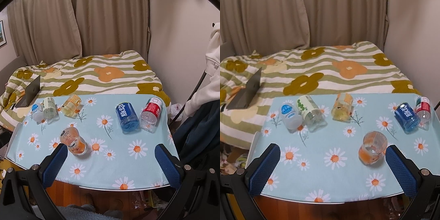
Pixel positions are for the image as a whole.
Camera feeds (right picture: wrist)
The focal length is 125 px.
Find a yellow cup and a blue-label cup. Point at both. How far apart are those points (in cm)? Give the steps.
Yellow cup: pixel (342, 106), depth ≈ 38.7 cm
Blue-label cup: pixel (407, 115), depth ≈ 35.9 cm
Difference in the image plane ≈ 21.7 cm
Depth difference = 38.7 − 35.9 = 2.8 cm
Total distance = √(difference in the image plane² + depth difference²) = √(21.7² + 2.8²) = 21.9 cm
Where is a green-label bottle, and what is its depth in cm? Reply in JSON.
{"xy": [310, 112], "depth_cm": 37.3}
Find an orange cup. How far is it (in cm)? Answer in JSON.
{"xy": [373, 148], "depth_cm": 27.1}
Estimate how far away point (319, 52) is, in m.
1.198
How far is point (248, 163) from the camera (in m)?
0.278
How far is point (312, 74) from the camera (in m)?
0.932
